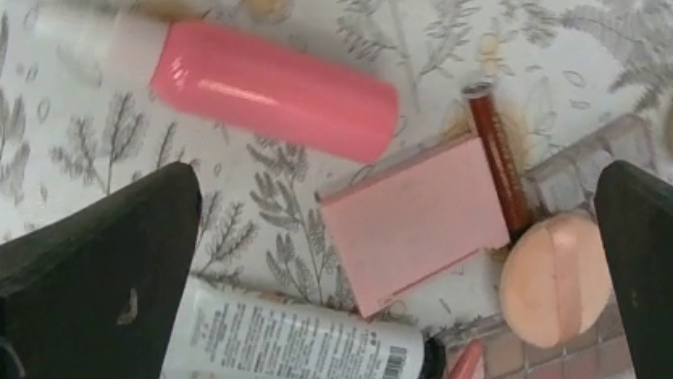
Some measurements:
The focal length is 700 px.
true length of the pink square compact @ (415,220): 7.2 centimetres
